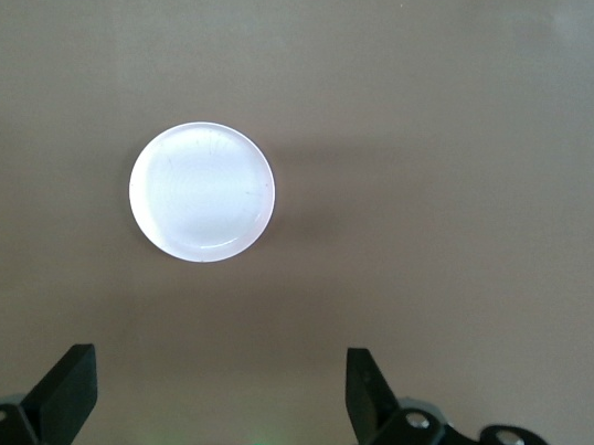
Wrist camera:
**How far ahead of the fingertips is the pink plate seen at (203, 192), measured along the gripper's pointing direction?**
~407 mm

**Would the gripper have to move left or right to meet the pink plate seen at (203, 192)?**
left

